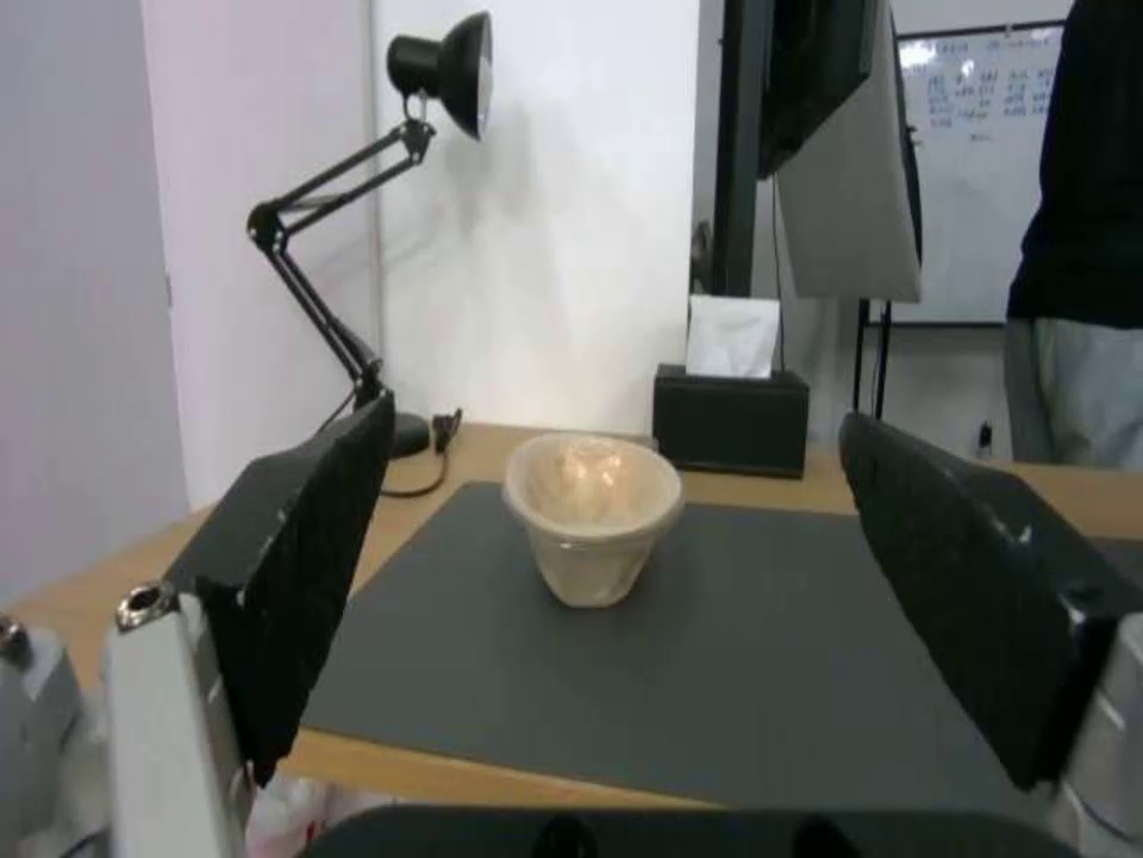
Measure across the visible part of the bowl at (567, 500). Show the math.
Actual span ≈ 14.3 cm
Endpoints: (508, 463), (649, 553)
Span in pixels = √((649 - 508)² + (553 - 463)²) = 167 px
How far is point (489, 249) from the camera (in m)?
0.958
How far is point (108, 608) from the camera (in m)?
0.473
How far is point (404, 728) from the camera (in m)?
0.357
